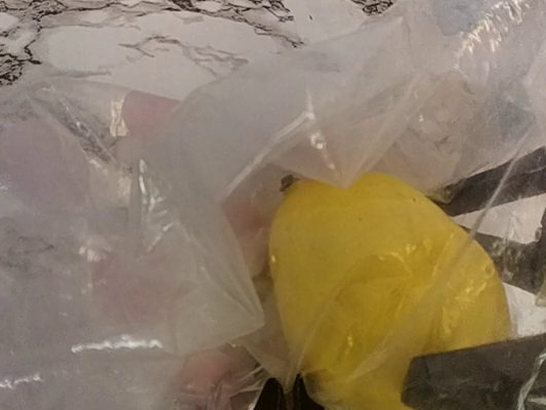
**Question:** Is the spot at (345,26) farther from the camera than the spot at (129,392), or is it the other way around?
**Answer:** The spot at (345,26) is further away.

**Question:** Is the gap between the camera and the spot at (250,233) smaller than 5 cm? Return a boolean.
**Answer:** false

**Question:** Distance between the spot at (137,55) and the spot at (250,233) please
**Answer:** They're about 6.5 cm apart.

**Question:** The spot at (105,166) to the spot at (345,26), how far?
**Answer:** Best guess: 12.5 cm.

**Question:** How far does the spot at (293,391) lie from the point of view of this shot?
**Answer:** 8.0 cm.

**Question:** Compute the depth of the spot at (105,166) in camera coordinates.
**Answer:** The depth is 8.6 cm.

